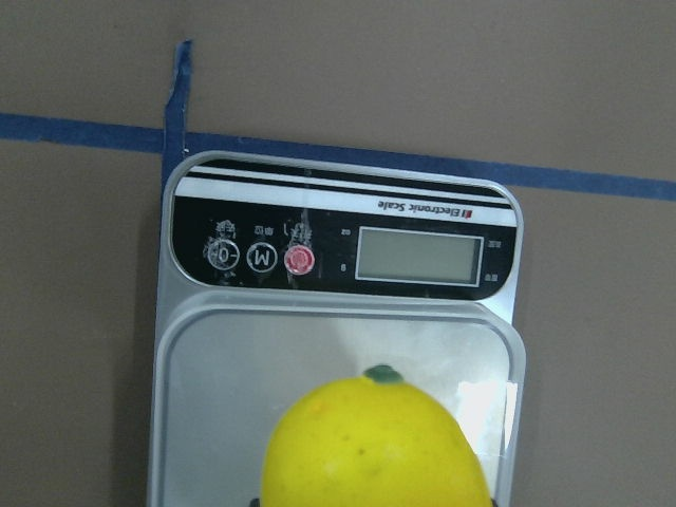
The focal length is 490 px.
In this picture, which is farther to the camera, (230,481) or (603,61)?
(603,61)

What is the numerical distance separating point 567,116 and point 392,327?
12.9cm

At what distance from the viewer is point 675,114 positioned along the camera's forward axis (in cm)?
23.6

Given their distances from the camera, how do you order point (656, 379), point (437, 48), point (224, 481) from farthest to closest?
1. point (656, 379)
2. point (437, 48)
3. point (224, 481)

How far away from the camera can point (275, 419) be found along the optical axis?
18.8 cm

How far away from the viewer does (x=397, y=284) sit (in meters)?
0.200

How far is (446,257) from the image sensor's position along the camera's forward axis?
0.203m

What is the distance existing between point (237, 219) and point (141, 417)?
0.094m

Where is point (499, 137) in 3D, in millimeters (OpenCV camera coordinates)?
(72, -53, 221)

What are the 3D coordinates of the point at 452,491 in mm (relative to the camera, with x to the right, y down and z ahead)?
(32, 67, 140)

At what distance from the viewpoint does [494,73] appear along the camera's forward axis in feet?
0.711

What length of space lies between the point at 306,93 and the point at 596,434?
220 millimetres

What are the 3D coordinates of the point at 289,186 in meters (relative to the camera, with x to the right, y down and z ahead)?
(-0.019, -0.027, 0.189)

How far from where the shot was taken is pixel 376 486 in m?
0.135

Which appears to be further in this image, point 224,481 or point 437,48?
point 437,48

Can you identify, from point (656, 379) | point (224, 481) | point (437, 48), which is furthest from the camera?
point (656, 379)

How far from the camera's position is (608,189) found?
23.4 centimetres

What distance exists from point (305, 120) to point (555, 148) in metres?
0.116

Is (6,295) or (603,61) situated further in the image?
(603,61)

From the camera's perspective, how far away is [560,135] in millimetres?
226

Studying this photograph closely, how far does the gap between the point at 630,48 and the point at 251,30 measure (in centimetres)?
17.3

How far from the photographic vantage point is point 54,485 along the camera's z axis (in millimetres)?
203

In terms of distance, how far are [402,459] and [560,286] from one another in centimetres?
13.8
